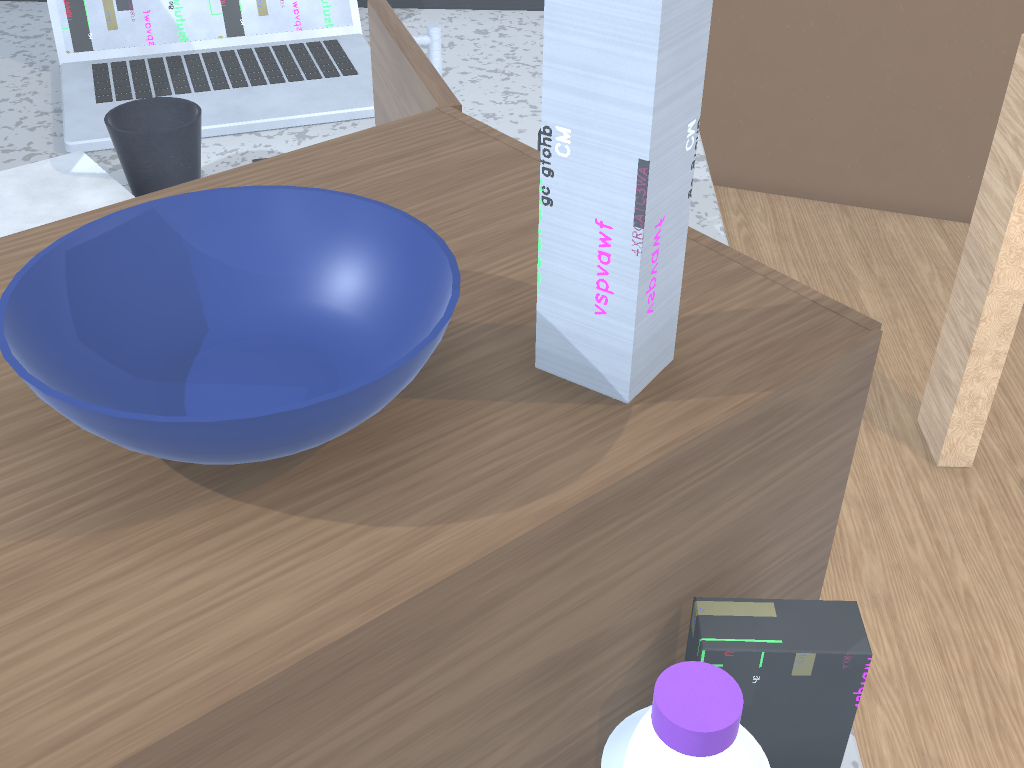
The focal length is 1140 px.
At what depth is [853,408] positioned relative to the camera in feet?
1.68

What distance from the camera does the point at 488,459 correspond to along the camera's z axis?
42.2 cm

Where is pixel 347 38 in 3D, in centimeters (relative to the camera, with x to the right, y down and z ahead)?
(-18.5, -38.9, 128.6)

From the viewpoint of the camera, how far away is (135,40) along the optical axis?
1.23 m

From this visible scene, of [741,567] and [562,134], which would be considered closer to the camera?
[562,134]

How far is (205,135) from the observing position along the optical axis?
108.6 centimetres

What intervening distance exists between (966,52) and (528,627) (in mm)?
2679

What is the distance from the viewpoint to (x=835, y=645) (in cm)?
46.6

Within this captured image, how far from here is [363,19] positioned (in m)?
1.38

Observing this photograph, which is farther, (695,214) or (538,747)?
(695,214)

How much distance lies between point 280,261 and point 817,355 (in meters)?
0.23

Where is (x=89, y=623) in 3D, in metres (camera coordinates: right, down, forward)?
(-0.131, 0.074, 0.355)

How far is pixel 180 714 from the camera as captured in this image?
0.33 meters

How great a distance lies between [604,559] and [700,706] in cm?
7.0

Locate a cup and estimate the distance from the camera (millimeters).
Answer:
(158, 149), 922 millimeters

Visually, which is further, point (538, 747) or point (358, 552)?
point (538, 747)

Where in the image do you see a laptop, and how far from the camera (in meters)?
(212, 63), 1.216 meters

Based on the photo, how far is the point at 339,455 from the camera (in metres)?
0.42

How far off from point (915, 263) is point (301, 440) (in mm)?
2625
